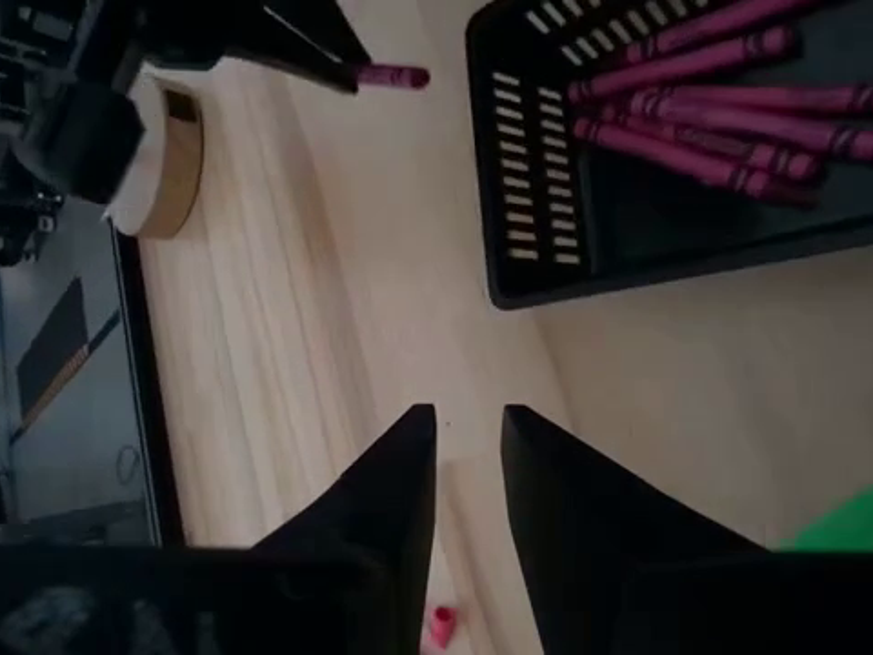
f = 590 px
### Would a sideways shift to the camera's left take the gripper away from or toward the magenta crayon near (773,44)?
Away from.

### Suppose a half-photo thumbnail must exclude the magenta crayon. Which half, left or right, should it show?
Left.

